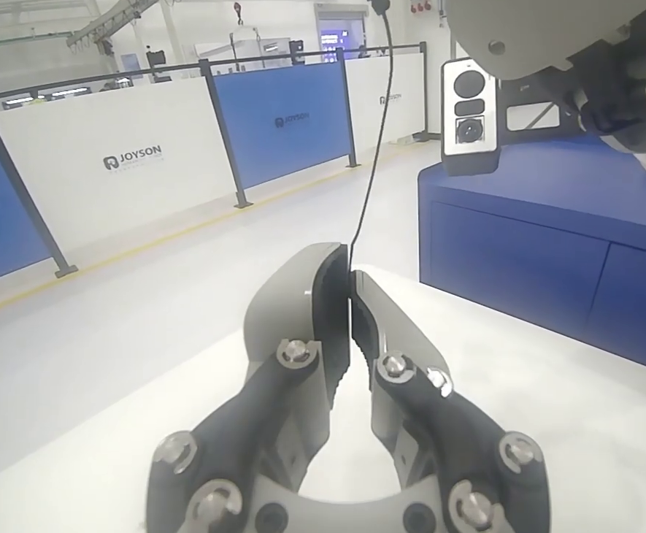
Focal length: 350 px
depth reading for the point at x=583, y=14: 9.0cm.
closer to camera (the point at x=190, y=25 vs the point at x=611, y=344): The point at x=611, y=344.
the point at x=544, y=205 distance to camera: 46.2cm.
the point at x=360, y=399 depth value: 39.9cm.
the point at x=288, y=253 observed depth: 229.4cm.
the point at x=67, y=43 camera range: 485.5cm.
